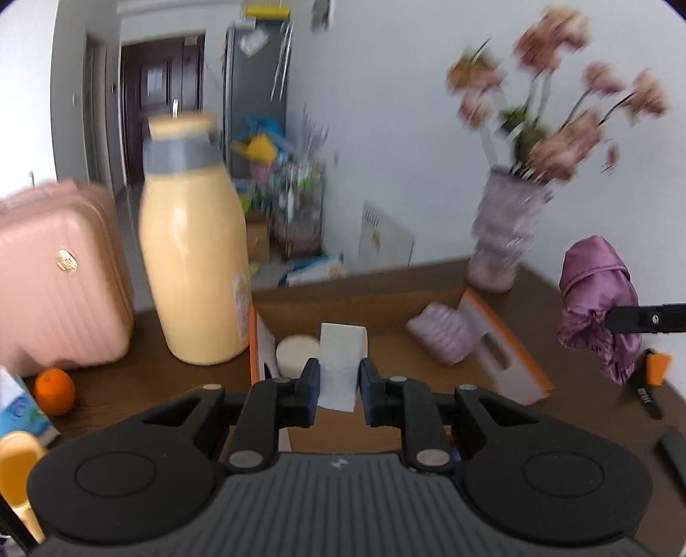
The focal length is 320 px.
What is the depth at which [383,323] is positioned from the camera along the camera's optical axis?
479mm

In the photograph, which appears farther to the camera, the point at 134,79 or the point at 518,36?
the point at 134,79

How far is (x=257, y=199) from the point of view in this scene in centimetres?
254.9

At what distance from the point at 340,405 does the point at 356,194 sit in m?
1.594

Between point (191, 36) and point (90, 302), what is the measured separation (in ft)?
14.899

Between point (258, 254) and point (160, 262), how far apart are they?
1.814 m

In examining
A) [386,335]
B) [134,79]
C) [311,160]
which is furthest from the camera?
[134,79]

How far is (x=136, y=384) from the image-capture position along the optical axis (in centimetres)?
35.4

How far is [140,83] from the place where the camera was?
2.995 metres

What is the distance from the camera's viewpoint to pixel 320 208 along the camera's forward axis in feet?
6.906

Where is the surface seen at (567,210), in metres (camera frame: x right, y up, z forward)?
(0.542, 0.180, 0.616)

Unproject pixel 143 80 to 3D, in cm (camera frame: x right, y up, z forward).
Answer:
(-263.5, 272.3, 299.6)

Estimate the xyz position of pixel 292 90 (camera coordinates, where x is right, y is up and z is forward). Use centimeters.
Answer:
(-42.4, 166.9, 236.2)

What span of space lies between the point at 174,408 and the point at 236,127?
116.69 inches

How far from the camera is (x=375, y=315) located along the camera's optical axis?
0.469 m

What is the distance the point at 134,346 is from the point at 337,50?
6.132ft

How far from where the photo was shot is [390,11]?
1.012 metres

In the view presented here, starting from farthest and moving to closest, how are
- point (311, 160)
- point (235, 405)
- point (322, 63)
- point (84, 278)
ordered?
point (311, 160) > point (322, 63) > point (84, 278) > point (235, 405)

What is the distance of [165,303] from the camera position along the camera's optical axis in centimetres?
35.9

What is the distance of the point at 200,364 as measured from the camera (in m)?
0.401

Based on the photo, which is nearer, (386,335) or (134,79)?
(386,335)

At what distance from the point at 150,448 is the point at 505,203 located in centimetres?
62.0

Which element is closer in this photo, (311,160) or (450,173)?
(450,173)
